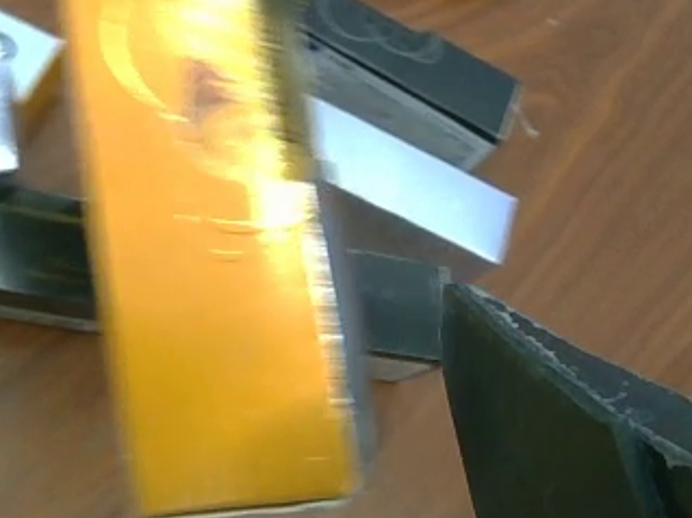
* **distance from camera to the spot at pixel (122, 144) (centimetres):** 15
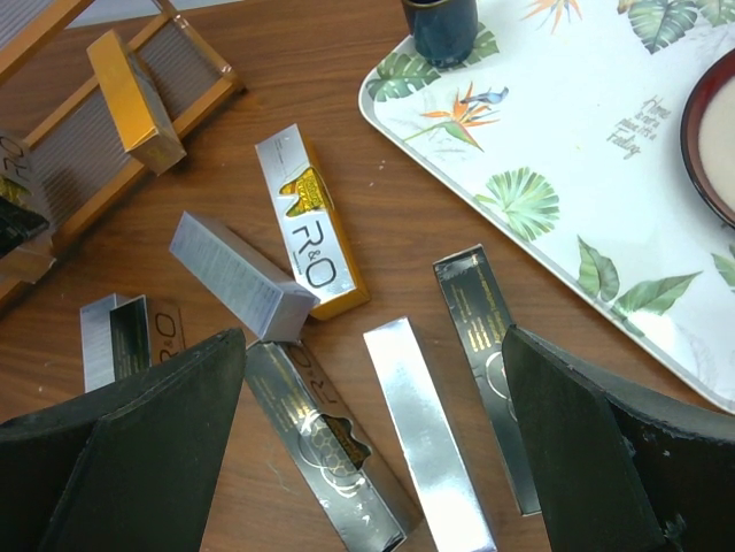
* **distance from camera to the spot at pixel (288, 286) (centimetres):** 36
